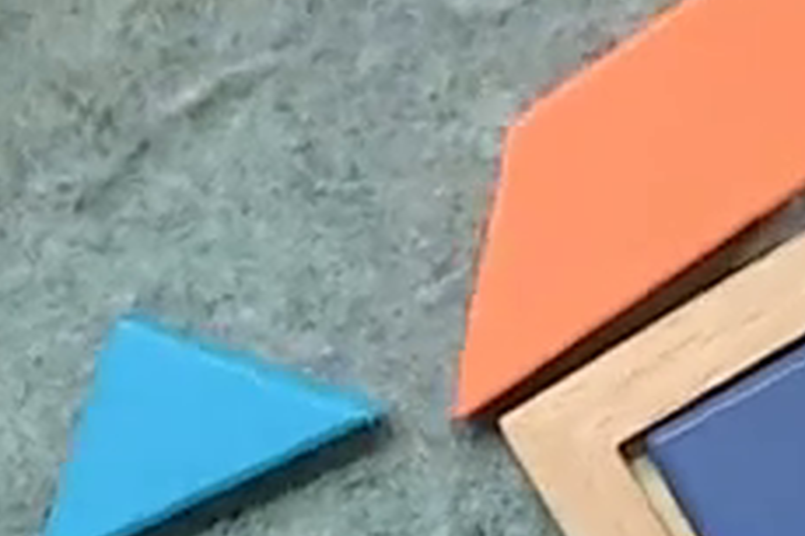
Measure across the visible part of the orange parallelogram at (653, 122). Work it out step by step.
True size ≈ 2.6 cm
Endpoints: (605, 55), (739, 243)
Size in the image = √((739 - 605)² + (243 - 55)²) = 231 px
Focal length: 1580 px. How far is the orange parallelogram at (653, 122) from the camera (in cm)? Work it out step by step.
Distance = focal length × true size / size in the image = 1580 × 2.6 / 231 = 17.8 cm
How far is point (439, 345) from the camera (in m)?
0.195
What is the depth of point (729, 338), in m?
0.181
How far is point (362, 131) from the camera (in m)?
0.194
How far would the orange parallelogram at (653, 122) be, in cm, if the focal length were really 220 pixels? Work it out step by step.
Distance = focal length × true size / size in the image = 220 × 2.6 / 231 = 2.5 cm
